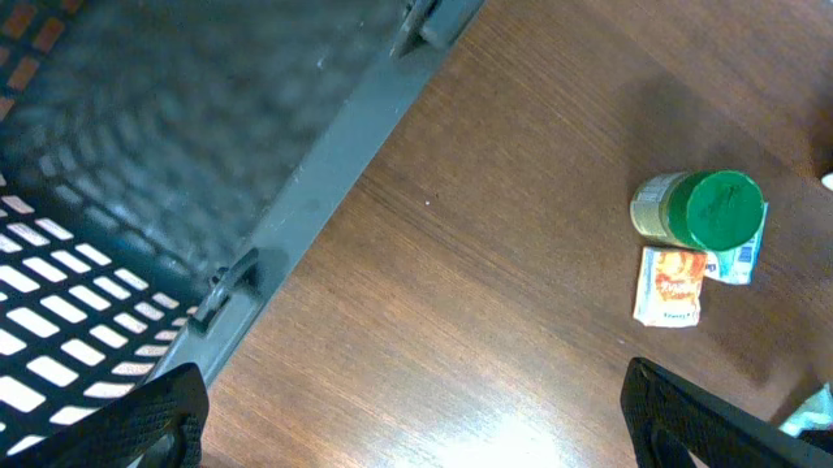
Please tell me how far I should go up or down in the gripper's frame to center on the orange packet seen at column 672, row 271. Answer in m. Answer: You'd move 0.136 m down.
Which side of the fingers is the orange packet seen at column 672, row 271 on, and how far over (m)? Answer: About 0.243 m to the right.
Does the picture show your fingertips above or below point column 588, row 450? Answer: The fingertips appear above point column 588, row 450 in the picture.
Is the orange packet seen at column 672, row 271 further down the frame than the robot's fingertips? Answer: No.
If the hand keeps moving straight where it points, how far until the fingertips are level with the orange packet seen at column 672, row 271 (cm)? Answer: 27.5 cm from the fingertips.
